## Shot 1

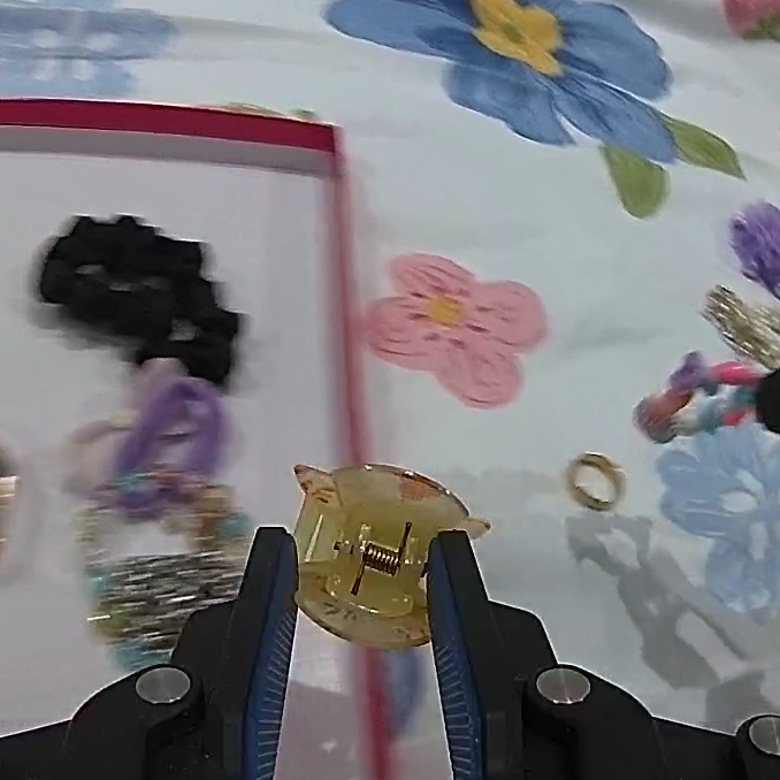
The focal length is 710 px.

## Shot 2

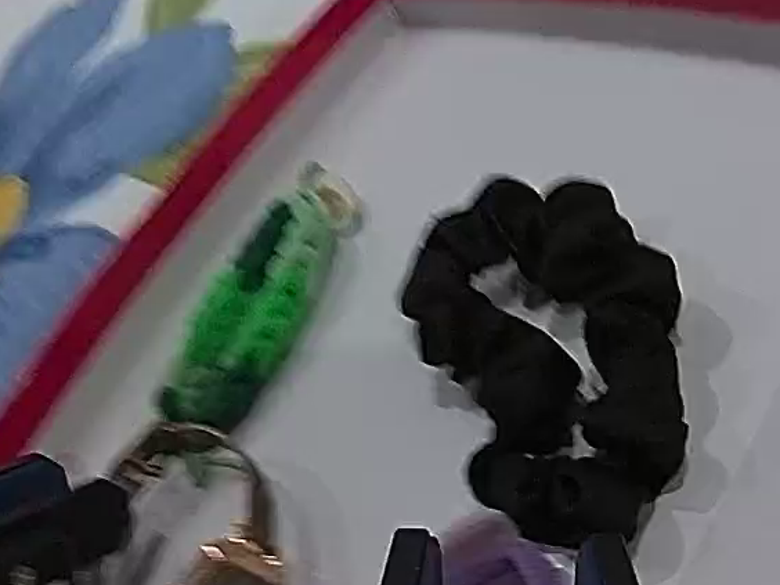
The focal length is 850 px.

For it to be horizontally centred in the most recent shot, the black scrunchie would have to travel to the left.
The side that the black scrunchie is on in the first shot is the left.
